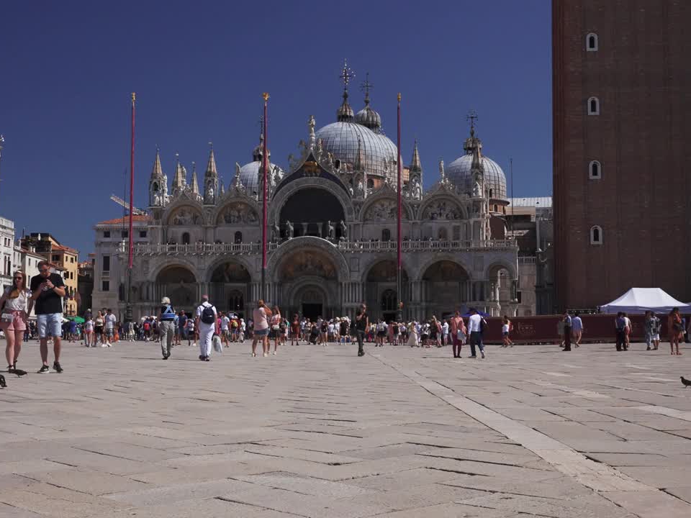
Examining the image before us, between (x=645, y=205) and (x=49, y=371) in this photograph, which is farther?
(x=645, y=205)

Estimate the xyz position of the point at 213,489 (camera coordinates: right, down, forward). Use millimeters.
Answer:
(-659, 1152, 4348)

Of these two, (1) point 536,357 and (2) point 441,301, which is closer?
(1) point 536,357

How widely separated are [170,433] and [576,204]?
121ft

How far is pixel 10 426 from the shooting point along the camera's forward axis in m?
6.43

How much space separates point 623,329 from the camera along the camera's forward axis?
2584 cm

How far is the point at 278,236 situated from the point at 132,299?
10746 mm

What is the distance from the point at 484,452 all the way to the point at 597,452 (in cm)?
72

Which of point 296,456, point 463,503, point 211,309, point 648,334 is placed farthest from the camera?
point 648,334

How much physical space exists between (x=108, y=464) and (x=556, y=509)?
101 inches

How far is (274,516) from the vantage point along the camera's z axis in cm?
382

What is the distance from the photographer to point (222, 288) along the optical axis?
192 feet

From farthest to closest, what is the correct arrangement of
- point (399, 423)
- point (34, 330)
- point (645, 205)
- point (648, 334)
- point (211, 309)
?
point (34, 330), point (645, 205), point (648, 334), point (211, 309), point (399, 423)

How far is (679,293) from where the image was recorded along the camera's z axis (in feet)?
131

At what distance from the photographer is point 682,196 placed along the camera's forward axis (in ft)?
132

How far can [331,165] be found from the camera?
58195mm

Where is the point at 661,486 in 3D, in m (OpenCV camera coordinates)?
(1.62, 1.16, 4.43)

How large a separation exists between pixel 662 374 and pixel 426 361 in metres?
6.79

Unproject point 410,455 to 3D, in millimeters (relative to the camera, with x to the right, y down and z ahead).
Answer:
(403, 1218, 5380)

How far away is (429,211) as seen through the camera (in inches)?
2228

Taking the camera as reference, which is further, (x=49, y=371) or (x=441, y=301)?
(x=441, y=301)

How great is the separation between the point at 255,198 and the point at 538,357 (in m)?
39.8

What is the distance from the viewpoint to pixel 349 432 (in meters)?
6.42
